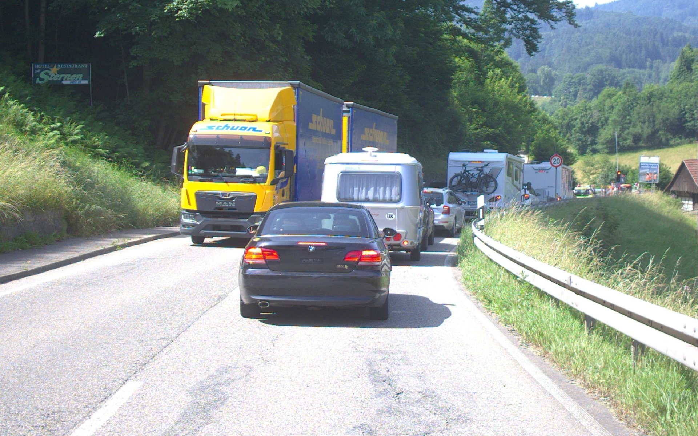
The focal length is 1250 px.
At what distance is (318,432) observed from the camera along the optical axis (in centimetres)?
781

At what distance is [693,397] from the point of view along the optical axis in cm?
805

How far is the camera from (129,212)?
33.3 m

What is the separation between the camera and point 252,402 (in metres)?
8.93

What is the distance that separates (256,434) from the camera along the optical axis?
771 cm

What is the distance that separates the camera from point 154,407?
868 centimetres

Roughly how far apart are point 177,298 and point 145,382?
7263 millimetres

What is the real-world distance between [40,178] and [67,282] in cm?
842

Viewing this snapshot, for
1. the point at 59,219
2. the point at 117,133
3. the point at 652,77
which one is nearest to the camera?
the point at 652,77

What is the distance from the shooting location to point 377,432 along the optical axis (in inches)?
308

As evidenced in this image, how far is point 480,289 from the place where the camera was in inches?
736

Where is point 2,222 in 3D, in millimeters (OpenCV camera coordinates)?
(-6643, 161, 24028)

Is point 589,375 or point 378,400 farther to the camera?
point 589,375

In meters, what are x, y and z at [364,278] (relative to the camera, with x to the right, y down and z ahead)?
(0.19, 0.71, 13.59)

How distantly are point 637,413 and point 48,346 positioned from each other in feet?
19.3

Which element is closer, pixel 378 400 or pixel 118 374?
pixel 378 400

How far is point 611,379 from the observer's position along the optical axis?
9349mm

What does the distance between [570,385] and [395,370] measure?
154 centimetres

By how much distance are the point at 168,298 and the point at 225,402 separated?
26.9ft

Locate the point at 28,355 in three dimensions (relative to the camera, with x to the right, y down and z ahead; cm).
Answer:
(-287, 127, 1124)

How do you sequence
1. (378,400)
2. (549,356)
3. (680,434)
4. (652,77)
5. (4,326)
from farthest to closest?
(4,326) → (549,356) → (378,400) → (680,434) → (652,77)

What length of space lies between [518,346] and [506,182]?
116 ft

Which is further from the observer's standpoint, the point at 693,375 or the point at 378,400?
the point at 378,400
